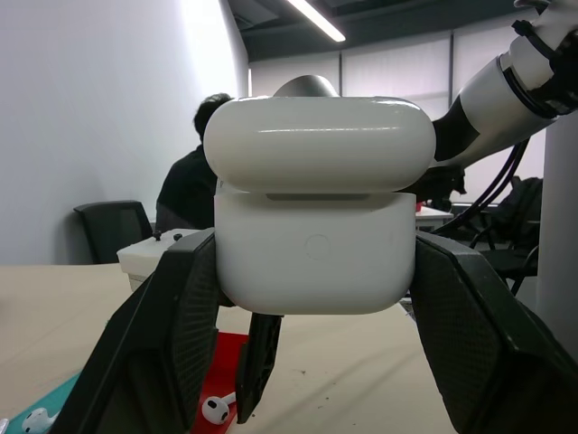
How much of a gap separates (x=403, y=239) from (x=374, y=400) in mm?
276

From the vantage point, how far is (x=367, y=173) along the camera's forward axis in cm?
7.6

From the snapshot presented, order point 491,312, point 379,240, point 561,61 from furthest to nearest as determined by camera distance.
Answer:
point 561,61
point 379,240
point 491,312

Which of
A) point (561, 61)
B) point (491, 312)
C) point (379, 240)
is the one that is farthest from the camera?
point (561, 61)

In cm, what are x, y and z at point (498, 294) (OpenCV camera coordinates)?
(3.8, 1.4, 6.4)

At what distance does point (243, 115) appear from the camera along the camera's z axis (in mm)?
75

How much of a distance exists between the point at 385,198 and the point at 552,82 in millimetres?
254

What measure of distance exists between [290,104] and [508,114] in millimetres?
271

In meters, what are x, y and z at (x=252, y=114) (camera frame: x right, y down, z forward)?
(-0.008, -0.022, 0.075)

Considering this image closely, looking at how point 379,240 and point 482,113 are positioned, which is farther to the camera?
point 482,113

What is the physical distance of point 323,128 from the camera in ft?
0.243

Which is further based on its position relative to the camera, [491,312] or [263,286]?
[263,286]

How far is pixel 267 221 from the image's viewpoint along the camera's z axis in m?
0.085

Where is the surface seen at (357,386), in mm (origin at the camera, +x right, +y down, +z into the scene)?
(64, 157, 329)

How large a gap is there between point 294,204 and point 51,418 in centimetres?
28.1

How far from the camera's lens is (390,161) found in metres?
0.074

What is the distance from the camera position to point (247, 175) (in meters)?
0.077

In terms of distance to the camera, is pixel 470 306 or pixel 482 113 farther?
pixel 482 113

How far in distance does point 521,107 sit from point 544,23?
0.190 feet

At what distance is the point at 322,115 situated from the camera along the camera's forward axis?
0.075m

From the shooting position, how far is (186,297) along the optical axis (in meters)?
0.066

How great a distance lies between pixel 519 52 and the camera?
10.44 inches

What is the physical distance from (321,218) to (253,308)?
0.028 m
